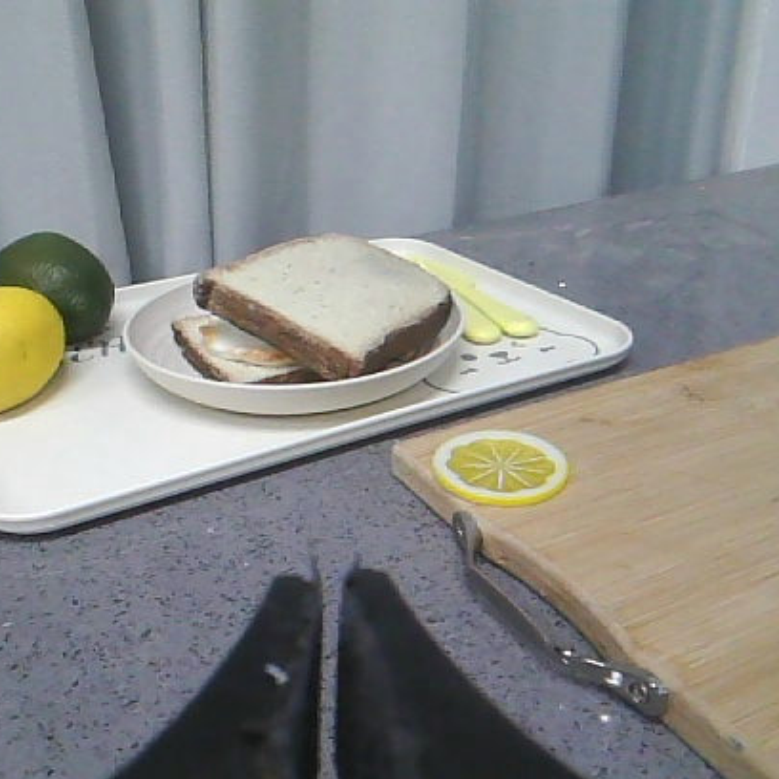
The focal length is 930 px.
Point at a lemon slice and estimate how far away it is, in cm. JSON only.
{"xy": [485, 466], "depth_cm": 41.0}
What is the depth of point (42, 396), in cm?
52.9
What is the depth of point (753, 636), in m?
0.31
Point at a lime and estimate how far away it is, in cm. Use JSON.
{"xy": [52, 266], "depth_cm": 55.8}
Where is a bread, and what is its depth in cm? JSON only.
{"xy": [342, 304], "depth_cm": 51.3}
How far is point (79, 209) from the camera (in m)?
0.66
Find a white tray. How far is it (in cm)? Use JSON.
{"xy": [104, 443], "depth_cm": 47.7}
